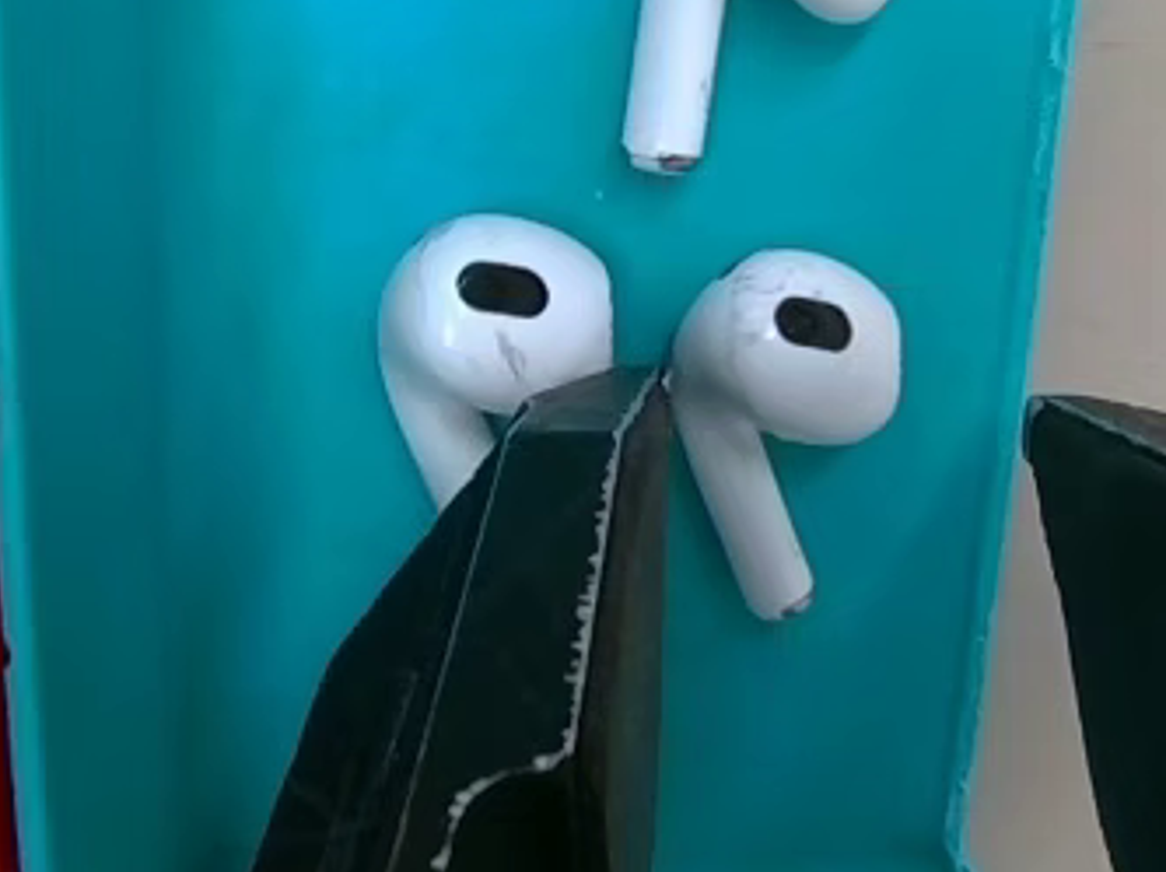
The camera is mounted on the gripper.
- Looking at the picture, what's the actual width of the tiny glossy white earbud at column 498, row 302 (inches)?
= 0.7
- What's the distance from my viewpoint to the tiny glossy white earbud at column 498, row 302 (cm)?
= 9.6
